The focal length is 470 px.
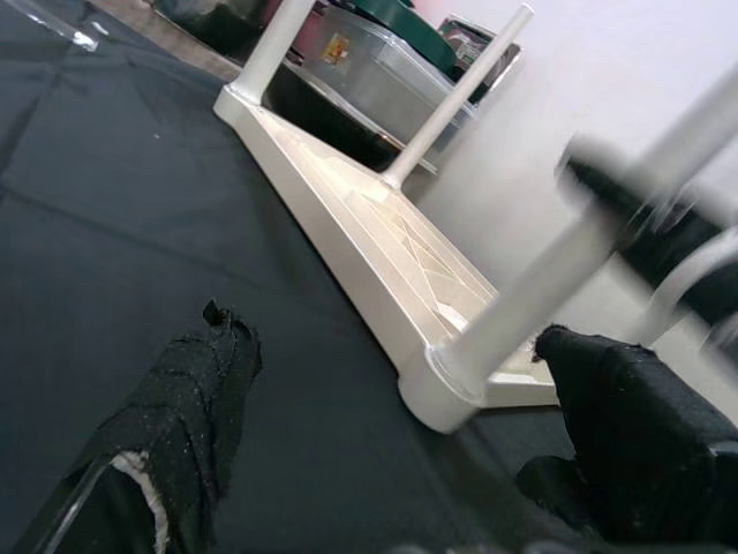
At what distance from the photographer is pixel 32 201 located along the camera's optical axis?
233mm

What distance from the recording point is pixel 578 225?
26.5cm

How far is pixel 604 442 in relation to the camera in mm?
81

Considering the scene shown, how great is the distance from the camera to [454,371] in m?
0.305

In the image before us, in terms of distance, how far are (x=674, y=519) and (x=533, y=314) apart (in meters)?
0.225

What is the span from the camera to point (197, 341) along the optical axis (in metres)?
0.084

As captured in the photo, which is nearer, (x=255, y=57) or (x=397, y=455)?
(x=397, y=455)

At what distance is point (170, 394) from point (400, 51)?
0.857 metres

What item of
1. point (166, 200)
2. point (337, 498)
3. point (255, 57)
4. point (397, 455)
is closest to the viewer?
point (337, 498)

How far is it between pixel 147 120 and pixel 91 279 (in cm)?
25.4

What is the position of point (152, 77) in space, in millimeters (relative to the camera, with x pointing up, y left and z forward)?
(223, 248, 528)

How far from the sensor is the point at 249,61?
1.801 feet

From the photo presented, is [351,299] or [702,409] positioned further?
[351,299]

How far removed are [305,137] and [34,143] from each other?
38.6 centimetres

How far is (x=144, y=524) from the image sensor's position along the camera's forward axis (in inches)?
2.37

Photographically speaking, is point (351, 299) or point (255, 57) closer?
point (351, 299)

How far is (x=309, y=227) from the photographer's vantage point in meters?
0.437

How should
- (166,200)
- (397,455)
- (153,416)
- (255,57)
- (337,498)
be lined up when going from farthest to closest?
(255,57) → (166,200) → (397,455) → (337,498) → (153,416)

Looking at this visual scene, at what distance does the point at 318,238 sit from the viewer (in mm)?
426

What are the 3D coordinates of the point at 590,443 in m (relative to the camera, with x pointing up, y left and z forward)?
(-0.030, -0.039, 0.085)

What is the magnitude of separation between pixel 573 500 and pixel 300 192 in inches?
16.08

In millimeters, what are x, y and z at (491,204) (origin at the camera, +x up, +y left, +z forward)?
(129, -215, 854)

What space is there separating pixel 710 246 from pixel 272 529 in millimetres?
263
